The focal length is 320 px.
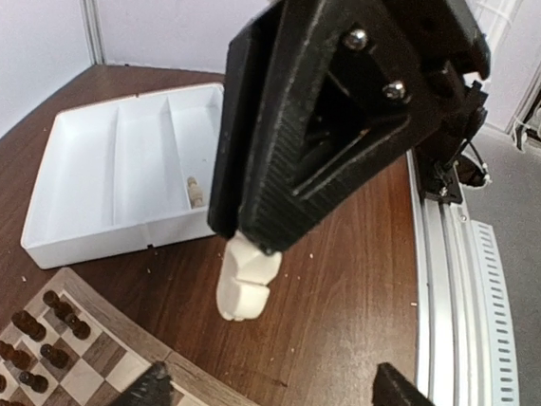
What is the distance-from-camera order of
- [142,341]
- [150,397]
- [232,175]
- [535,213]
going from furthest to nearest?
1. [535,213]
2. [142,341]
3. [232,175]
4. [150,397]

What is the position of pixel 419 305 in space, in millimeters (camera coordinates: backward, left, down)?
(-293, -153, 105)

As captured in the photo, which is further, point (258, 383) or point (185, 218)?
point (185, 218)

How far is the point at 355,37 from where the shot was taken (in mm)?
82

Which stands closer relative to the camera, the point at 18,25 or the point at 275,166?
the point at 275,166

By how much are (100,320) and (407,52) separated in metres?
0.281

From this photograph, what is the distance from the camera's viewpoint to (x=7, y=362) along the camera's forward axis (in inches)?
7.43

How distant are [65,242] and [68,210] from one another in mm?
88

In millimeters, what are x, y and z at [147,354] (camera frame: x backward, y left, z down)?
(-219, 97, 118)

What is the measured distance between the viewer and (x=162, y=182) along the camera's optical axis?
1.250 ft

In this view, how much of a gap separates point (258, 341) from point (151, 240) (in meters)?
0.145

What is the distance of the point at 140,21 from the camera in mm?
623

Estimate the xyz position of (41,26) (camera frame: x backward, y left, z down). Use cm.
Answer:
(-48.5, 48.1, -38.0)

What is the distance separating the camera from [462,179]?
1.441 feet

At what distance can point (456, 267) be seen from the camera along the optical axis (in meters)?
0.328

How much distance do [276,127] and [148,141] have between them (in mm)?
405

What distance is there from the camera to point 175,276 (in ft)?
0.979

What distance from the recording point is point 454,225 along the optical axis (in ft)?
1.218

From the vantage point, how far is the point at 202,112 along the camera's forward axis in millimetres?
498

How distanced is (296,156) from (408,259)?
30.1cm

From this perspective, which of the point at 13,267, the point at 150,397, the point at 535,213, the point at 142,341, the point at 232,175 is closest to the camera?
the point at 150,397

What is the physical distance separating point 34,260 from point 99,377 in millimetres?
156

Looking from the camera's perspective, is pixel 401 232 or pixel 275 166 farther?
pixel 401 232
